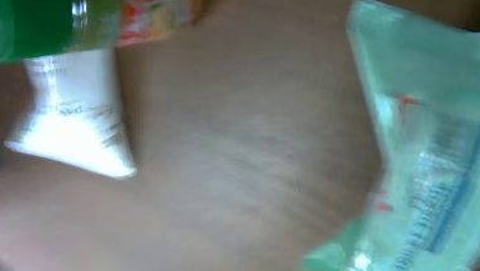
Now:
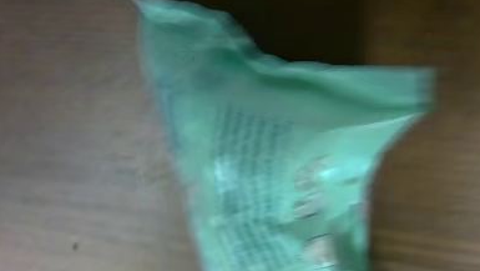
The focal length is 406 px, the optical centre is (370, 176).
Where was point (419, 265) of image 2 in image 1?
out of view
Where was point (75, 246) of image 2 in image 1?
[252, 208]
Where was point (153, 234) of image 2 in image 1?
[325, 219]
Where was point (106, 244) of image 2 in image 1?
[279, 214]
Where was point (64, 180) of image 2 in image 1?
[278, 156]
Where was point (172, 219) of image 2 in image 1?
[349, 212]
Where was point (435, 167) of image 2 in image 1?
out of view
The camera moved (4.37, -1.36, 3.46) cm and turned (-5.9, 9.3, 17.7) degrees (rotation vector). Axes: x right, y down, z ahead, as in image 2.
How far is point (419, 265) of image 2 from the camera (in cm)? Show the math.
Match in image 1: out of view, so can't triangulate
Depth ≈ 15.9 cm
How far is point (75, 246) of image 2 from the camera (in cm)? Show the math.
Match in image 1: (252, 208)
Lens distortion: small
Corrected for the turn = (252, 208) rotated by (5.9, -9.3, -17.7) degrees = (189, 214)
Shift in x = 189 − 75 = 114 px
Pixels from centre = 189 − 370 = -181 px
Depth = (focal length × move right − pixels from centre × move ahead) / shift = (406 × 4.37 − (-181) × 3.46) / 114 = (1774.22 − (-626.26)) / 114 = 2400.48 / 114 = 21.1 cm
